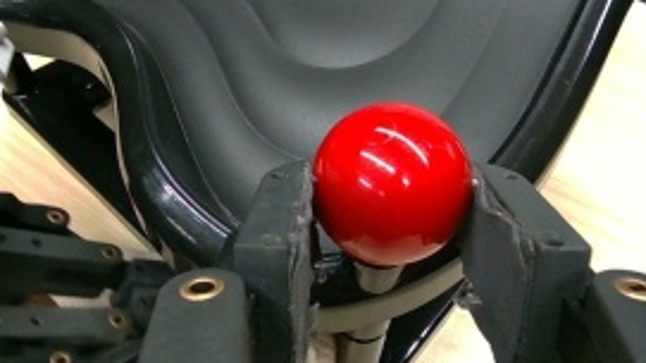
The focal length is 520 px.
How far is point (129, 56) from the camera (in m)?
0.16
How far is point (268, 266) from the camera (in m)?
0.07
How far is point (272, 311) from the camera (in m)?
0.07
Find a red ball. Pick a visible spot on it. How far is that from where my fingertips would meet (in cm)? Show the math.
Where the fingertips would meet: at (385, 214), depth ~ 11.2 cm
Red ball: at (392, 168), depth ~ 9.0 cm
Forward = object depth - fingertip depth = 9.0 - 11.2 = -2.2 cm
Right of the fingertips ~ -0.1 cm
Down from the fingertips ~ -1.0 cm
Total distance = sqrt(forward**2 + right**2 + down**2) = sqrt((-2.2)**2 + (-0.1)**2 + (-1.0)**2) = 2.4 cm
